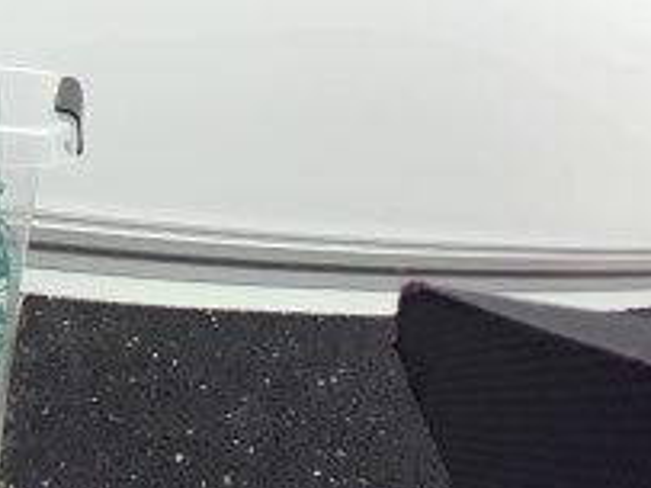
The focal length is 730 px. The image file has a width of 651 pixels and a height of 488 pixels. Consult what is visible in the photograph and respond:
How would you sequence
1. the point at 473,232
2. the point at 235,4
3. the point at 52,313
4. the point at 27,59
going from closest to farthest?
the point at 52,313
the point at 27,59
the point at 235,4
the point at 473,232

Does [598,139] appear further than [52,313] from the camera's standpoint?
Yes

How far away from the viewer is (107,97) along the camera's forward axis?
0.587m

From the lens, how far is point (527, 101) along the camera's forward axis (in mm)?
726

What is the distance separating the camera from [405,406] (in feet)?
1.522

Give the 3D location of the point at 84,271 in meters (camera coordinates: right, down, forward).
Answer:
(-0.197, 0.026, 0.581)

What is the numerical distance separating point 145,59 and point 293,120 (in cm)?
14.4

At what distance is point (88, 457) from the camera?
34.4cm

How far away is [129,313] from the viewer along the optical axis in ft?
1.662

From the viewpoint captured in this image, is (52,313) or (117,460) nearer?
(117,460)

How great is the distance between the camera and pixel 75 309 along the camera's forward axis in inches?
19.34

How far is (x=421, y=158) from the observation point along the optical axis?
0.707 m

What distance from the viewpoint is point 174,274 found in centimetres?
61.0

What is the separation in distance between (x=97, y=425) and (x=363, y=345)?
0.222 metres

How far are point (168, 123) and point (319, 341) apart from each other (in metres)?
0.234

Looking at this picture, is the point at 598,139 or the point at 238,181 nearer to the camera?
the point at 238,181

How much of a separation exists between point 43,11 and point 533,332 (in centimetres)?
56.3

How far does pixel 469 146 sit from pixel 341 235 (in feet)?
0.521

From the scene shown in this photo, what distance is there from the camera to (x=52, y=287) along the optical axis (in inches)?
21.17

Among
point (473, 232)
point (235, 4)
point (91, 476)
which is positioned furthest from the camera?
point (473, 232)

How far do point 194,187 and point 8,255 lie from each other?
340 mm

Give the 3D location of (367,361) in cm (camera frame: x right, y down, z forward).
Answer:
(3.1, 8.3, 51.3)

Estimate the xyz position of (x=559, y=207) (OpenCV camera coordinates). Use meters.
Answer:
(0.264, -0.033, 0.789)
